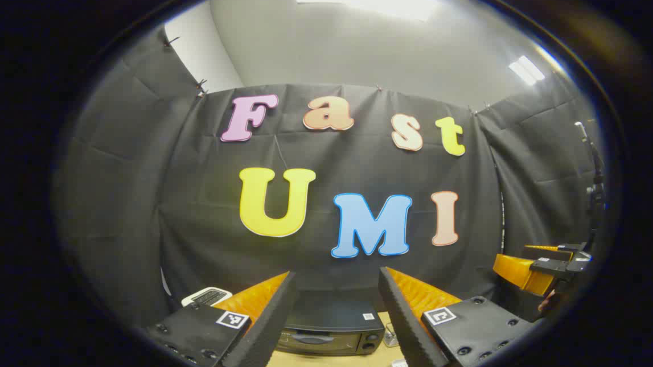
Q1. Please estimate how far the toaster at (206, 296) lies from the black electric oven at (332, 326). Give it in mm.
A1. 500mm

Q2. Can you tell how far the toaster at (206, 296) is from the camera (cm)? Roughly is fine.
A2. 46cm

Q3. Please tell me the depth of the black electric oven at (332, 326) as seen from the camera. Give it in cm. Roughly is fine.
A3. 36cm

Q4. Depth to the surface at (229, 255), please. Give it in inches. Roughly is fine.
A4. 27in

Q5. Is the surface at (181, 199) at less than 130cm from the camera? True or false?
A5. True

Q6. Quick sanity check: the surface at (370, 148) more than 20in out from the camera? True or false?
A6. True

